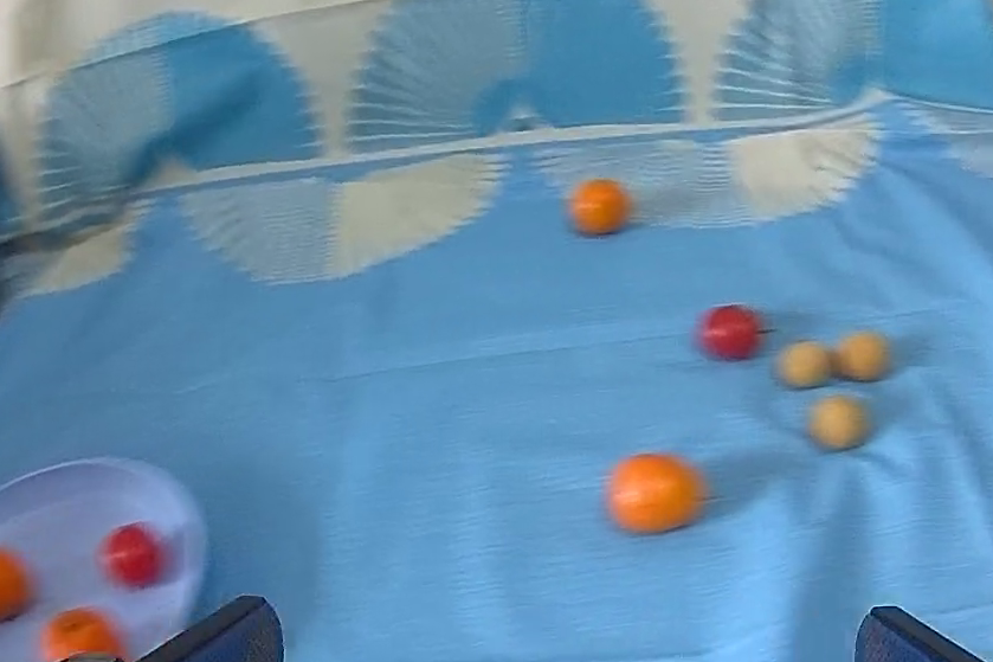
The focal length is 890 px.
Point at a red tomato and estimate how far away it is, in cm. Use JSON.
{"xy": [129, 556], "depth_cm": 38.5}
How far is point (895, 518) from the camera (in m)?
0.373
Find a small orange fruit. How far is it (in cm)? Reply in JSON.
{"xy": [655, 492], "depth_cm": 38.2}
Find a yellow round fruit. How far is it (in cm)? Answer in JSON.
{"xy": [839, 422], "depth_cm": 41.1}
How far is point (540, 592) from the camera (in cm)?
37.3
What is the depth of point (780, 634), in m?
0.335
